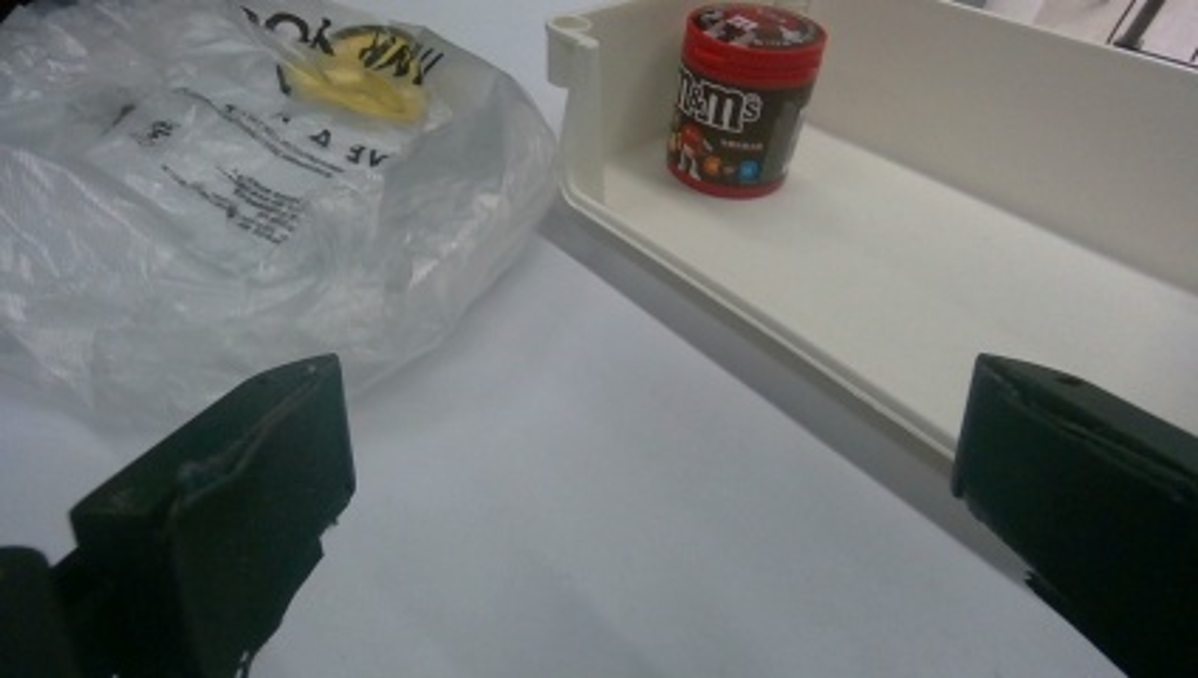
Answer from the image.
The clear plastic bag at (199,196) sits 28.6 centimetres from the camera.
